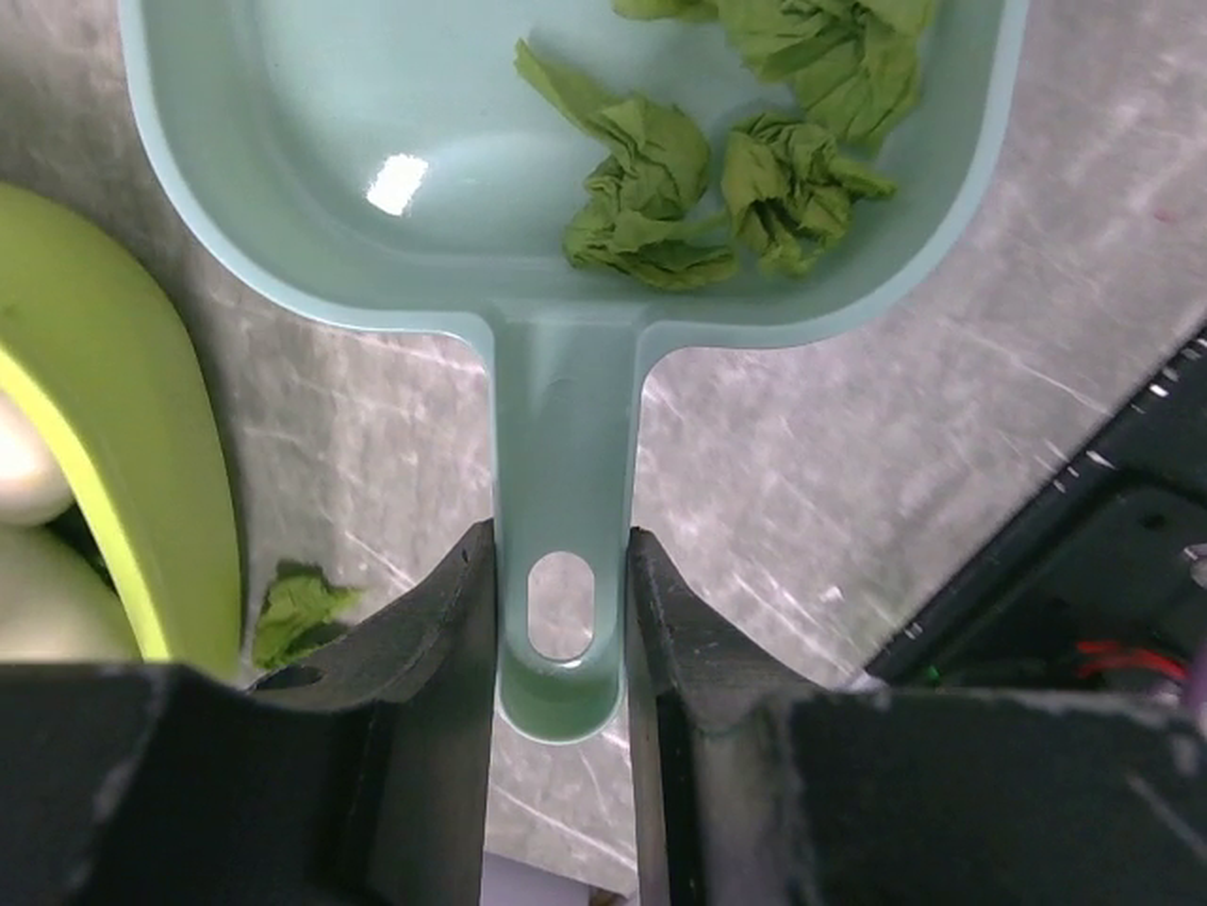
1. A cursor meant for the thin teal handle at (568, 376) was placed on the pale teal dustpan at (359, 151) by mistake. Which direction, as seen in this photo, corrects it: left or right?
right
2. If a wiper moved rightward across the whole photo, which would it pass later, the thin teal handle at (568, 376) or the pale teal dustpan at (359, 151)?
the thin teal handle
